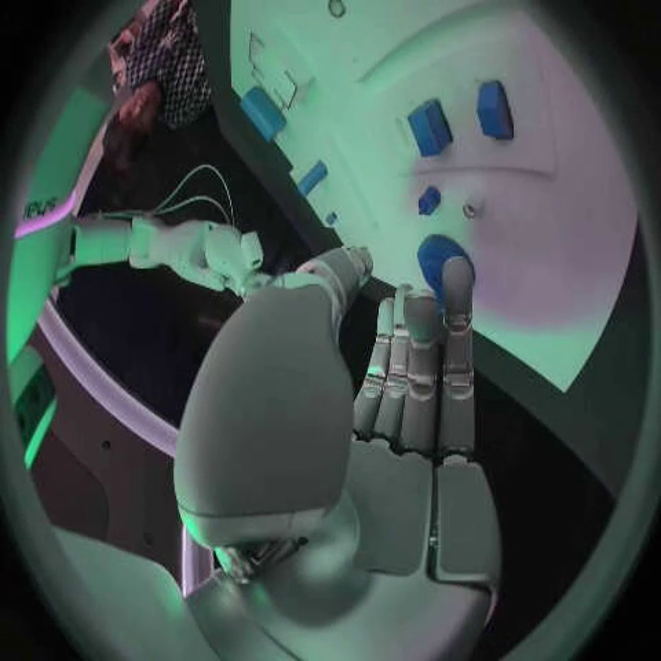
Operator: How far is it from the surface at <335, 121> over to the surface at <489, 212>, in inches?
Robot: Looks like 5.8 in.
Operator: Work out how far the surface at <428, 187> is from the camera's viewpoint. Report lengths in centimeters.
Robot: About 11.7 cm.
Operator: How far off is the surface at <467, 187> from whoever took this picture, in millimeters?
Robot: Around 92 mm.
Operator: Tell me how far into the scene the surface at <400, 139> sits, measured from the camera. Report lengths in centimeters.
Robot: It's roughly 10.4 cm from the lens.
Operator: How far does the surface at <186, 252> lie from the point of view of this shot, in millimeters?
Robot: 328 mm from the camera.
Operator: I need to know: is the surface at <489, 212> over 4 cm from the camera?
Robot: Yep
